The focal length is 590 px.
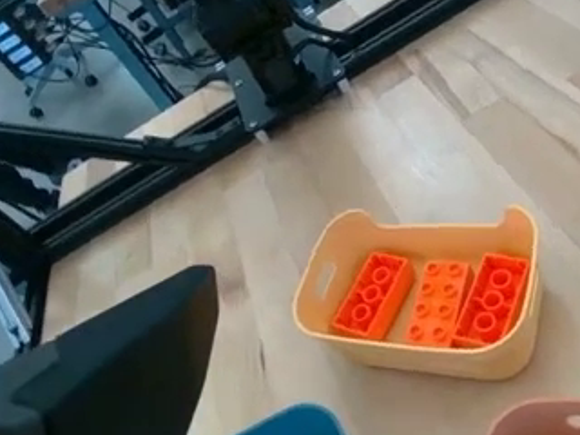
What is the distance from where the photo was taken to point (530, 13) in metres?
0.563

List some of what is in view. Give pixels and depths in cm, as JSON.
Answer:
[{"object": "yellow tray", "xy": [406, 359], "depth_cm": 34.9}]

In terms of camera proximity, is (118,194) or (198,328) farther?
(118,194)

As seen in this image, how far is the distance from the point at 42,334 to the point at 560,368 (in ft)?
1.657

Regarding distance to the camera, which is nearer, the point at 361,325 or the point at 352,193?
the point at 361,325

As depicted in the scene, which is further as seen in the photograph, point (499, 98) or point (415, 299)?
point (499, 98)

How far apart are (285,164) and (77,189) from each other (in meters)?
0.323

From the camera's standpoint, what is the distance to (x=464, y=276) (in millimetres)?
379

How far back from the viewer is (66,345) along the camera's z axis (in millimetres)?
77

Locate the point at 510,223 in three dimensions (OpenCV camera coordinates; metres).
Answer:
(0.140, 0.004, 0.358)

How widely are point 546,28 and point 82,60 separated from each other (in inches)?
140.69

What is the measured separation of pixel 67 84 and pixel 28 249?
3.202 meters

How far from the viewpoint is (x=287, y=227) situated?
1.772 feet

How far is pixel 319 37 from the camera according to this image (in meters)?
0.665

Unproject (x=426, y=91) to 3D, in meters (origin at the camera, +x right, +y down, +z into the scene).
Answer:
(0.137, -0.126, 0.567)

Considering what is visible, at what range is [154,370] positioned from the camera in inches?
3.36

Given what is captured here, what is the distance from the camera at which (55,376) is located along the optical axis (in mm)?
69

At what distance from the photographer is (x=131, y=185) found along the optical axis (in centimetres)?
71.8
